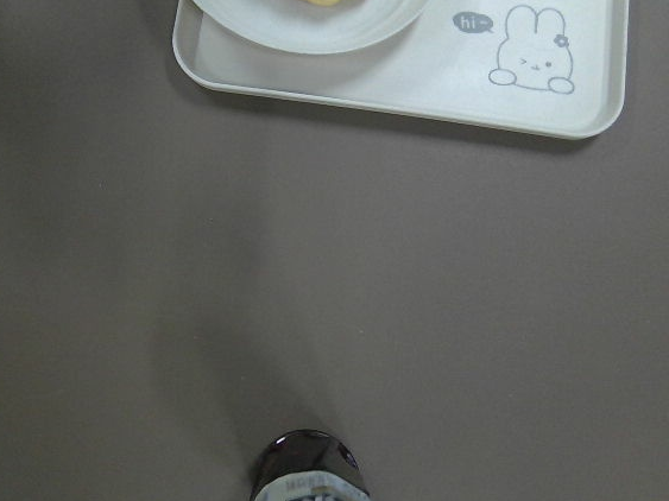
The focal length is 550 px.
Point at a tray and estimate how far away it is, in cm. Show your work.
Position in the image: (477, 57)
Opposite edges: (177, 59), (625, 59)
Apparent size = 625 − 177 = 448 px
True size ≈ 31.3 cm
Distance = focal length × true size / apparent size = 550 × 31.3 / 448 = 38.4 cm
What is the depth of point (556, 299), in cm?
36.5
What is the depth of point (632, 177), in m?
0.378
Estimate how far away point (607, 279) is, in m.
0.368
